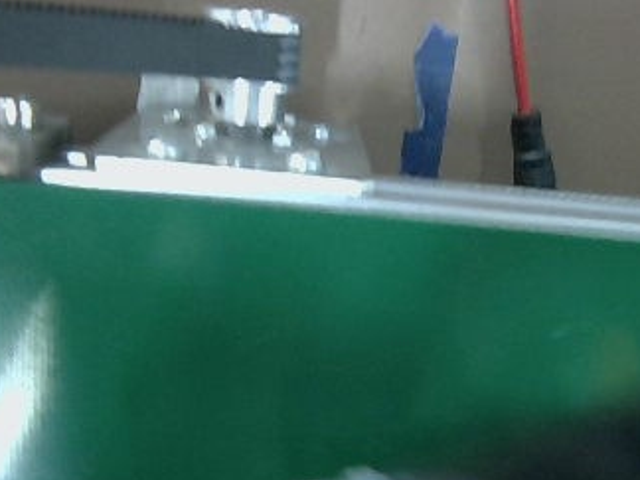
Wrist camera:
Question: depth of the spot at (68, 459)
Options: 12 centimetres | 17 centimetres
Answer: 17 centimetres

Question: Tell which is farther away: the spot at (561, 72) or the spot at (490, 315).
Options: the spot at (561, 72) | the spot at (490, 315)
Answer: the spot at (561, 72)

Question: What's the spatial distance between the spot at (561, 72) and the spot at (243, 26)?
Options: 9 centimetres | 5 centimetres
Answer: 9 centimetres

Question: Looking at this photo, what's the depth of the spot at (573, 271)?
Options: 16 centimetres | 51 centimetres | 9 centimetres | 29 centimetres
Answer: 16 centimetres

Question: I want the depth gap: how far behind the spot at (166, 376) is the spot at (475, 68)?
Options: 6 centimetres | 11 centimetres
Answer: 6 centimetres

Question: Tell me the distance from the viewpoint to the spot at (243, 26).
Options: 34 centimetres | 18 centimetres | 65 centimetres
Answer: 18 centimetres

